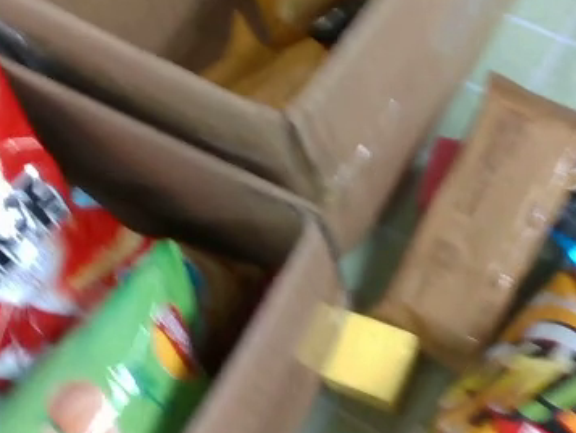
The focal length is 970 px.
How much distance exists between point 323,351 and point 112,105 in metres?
0.150

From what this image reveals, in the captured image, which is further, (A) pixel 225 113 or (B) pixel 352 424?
(B) pixel 352 424

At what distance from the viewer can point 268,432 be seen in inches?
17.20

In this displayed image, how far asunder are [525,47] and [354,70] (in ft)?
0.861

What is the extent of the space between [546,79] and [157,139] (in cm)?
29.1

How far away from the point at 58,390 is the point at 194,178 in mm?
101

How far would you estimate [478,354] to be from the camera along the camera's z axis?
0.479 metres

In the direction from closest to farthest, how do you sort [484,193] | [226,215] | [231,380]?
[231,380] → [226,215] → [484,193]

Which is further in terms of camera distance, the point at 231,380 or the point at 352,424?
the point at 352,424

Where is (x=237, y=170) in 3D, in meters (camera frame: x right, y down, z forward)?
(-0.020, -0.018, 0.383)

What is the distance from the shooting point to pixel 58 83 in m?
0.436

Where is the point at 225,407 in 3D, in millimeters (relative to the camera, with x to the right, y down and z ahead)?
(-23, 71, 359)

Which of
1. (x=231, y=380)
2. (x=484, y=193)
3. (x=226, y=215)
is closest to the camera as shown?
(x=231, y=380)

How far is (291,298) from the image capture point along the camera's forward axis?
375 millimetres

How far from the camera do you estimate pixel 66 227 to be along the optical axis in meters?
0.421

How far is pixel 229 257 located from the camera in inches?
19.11

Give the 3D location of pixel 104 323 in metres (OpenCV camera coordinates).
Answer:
(-0.072, 0.042, 0.381)

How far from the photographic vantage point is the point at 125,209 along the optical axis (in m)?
0.487

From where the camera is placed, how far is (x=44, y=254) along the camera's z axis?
41.2cm

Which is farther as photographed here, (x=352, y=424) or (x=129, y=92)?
(x=352, y=424)

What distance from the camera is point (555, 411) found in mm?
398

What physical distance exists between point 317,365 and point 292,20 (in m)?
0.190

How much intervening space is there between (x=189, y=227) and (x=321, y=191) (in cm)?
10.5
